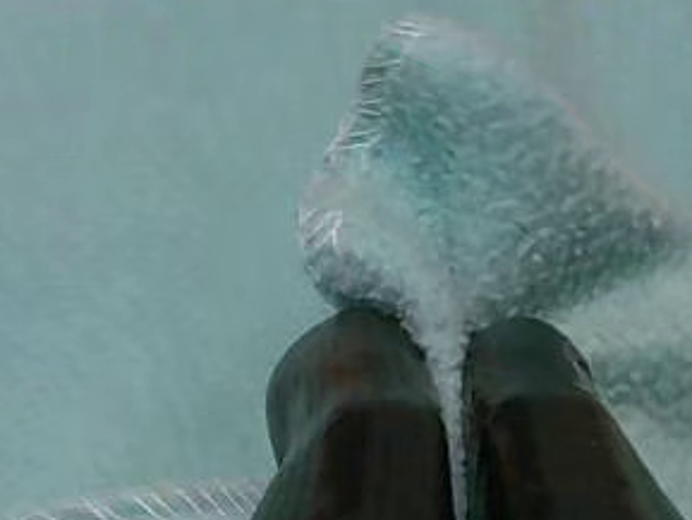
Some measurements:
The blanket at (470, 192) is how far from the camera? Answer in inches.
4.1
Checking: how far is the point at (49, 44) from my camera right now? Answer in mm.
149
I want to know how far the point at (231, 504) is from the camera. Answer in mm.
102
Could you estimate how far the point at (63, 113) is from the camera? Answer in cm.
13.7
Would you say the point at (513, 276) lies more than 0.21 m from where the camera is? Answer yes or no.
No.
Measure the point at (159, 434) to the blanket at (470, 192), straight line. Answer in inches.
1.7
